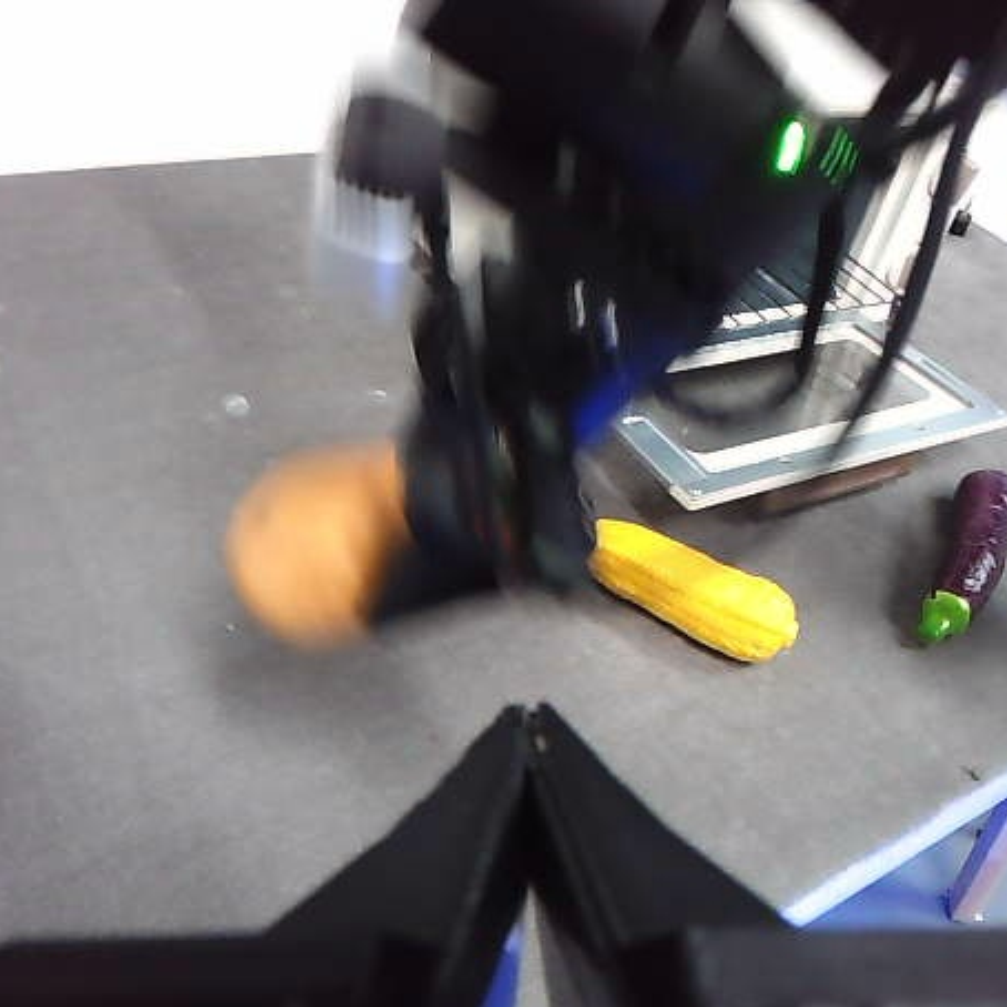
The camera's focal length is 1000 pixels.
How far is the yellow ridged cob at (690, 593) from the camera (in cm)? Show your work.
Real span: about 4.3 cm
Edge pixels: (677, 626), (707, 555)
Apparent span = sqrt((707 - 677)^2 + (626 - 555)^2) = 77 px
Distance = focal length * real span / apparent span = 1000 * 4.3 / 77 = 55.8 cm
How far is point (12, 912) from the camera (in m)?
0.39
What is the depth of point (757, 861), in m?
0.46
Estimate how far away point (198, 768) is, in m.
0.45
